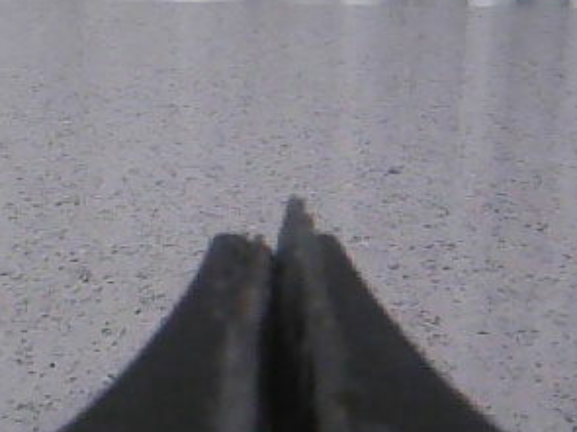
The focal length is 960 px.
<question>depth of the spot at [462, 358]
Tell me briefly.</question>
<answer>Roughly 30.8 cm.</answer>
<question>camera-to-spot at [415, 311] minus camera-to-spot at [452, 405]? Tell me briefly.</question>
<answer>The gap is 24.8 cm.</answer>
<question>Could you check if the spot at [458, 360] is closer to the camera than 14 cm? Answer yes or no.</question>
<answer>no</answer>
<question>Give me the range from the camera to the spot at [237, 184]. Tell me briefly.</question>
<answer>Depth: 41.9 cm.</answer>
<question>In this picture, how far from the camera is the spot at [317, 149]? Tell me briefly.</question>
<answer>Looks like 46.1 cm.</answer>
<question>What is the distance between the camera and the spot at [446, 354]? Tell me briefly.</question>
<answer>Roughly 31.0 cm.</answer>
